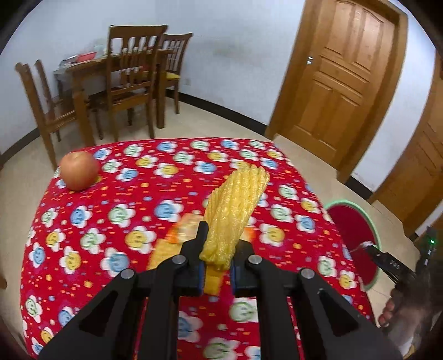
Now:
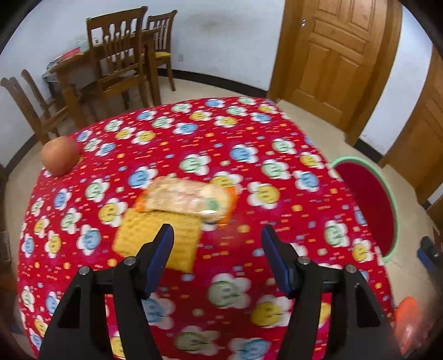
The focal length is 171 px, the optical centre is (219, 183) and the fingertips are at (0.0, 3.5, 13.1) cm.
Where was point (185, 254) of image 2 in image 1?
[213, 280]
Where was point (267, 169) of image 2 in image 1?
[274, 212]
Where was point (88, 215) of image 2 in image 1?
[113, 239]
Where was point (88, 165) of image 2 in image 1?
[109, 187]
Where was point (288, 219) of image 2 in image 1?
[290, 255]
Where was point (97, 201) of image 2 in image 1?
[123, 226]
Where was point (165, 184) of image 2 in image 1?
[194, 221]
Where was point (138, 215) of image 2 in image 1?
[170, 246]
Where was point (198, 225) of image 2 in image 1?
[223, 258]
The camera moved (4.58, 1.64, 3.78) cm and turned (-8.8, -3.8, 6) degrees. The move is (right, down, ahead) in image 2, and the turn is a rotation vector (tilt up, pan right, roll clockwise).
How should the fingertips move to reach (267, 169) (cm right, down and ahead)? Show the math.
In image 1: (274, 212)
Lens distortion: too large to triangulate
Depth by eye ≈ 22.4 cm
Right of the camera = (x − centre x) × depth ÷ focal length = (267 − 219) × 22.4 ÷ 171 = 6.3 cm
Down from the camera = (y − centre y) × depth ÷ focal length = (169 − 183) × 22.4 ÷ 171 = -1.8 cm
From the fingertips = (right, down, depth) − fingertips = (6.3, -1.8, 22.4) − (0.0, 3.5, 13.1) = (6.3, -5.3, 9.3) cm
If I closed now, would that point be between the fingertips? no
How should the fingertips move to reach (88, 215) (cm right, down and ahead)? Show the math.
In image 1: (113, 239)
Lens distortion: too large to triangulate
Depth by eye ≈ 16.5 cm
Right of the camera ≈ -16.6 cm
Down from the camera ≈ 4.1 cm
From the fingertips = (right, down, depth) − fingertips = (-16.6, 4.1, 16.5) − (0.0, 3.5, 13.1) = (-16.6, 0.6, 3.4) cm
If I closed now, would that point be between the fingertips? no
